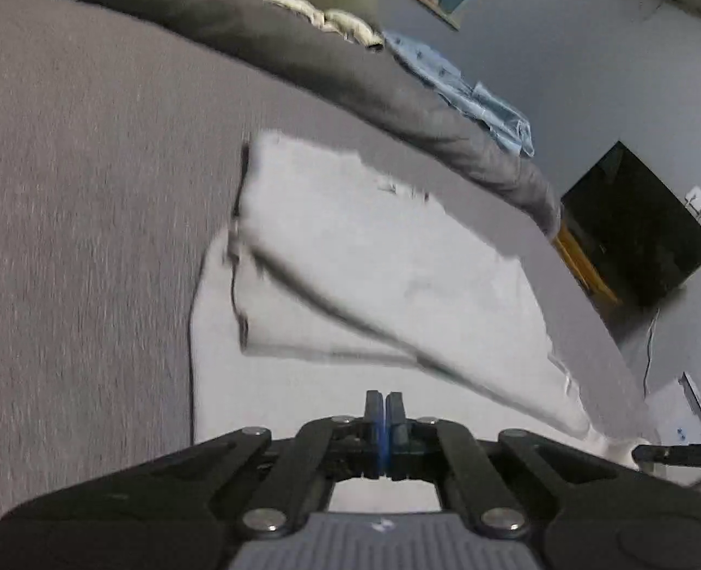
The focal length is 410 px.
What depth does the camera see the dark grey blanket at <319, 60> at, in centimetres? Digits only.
76.7
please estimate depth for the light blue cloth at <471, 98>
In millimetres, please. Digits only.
1202
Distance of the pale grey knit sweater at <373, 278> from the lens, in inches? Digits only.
16.4
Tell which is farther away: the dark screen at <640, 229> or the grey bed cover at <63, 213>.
dark screen
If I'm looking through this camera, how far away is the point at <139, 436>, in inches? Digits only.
8.7
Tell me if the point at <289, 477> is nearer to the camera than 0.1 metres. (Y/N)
Y
